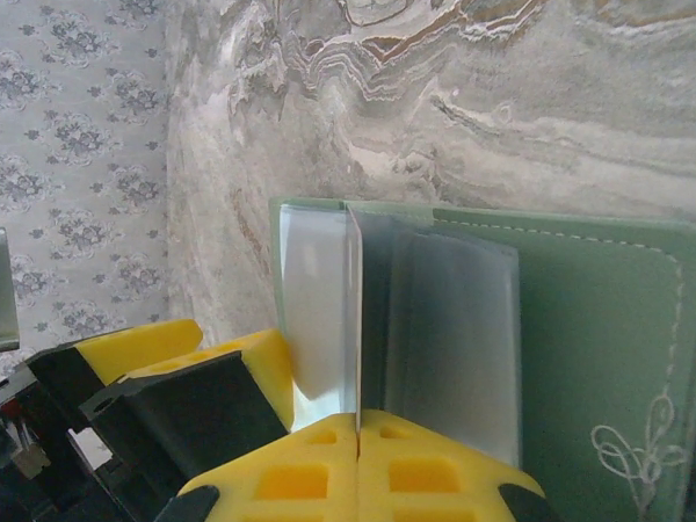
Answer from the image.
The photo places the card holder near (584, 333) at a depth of 77 mm.
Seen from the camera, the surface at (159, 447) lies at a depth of 138 mm.
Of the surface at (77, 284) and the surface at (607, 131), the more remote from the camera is the surface at (77, 284).
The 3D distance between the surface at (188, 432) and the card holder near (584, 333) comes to 116 mm.
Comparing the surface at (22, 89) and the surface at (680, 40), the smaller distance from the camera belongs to the surface at (680, 40).
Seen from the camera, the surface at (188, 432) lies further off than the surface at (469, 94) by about 36 mm.
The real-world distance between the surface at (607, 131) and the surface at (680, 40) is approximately 15 mm.
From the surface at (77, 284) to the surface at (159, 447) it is 510 mm.
